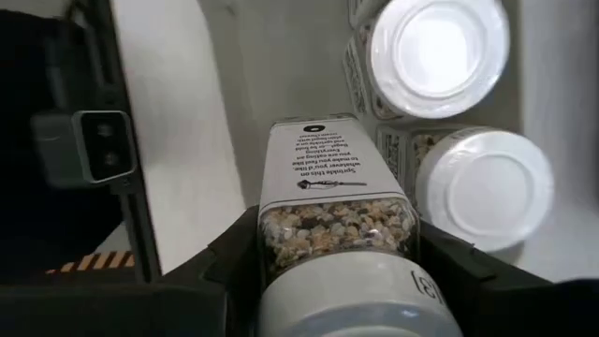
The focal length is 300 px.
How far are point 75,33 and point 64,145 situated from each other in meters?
0.085

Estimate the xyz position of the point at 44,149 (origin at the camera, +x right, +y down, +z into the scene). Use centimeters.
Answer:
(-15.4, -1.2, 17.8)

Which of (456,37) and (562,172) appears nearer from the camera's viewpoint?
(456,37)

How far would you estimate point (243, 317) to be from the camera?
0.074m

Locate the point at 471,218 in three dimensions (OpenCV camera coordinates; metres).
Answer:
(0.066, 0.019, 0.117)

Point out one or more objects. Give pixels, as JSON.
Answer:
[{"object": "clear jar", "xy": [333, 244]}]

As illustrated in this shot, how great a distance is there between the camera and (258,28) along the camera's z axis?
0.210 meters

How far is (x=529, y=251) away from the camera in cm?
23.8

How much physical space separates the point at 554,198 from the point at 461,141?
0.182m

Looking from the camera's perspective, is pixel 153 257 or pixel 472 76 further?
pixel 153 257

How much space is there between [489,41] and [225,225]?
20.8 cm

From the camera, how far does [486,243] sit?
119mm

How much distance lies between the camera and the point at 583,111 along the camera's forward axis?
215 millimetres

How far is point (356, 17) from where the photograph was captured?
20.7 cm

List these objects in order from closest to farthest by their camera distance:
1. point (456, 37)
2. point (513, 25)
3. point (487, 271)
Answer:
point (487, 271), point (456, 37), point (513, 25)

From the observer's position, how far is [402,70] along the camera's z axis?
4.23 inches

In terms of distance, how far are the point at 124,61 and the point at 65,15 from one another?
4.9cm

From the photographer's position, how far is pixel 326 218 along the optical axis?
3.04 inches
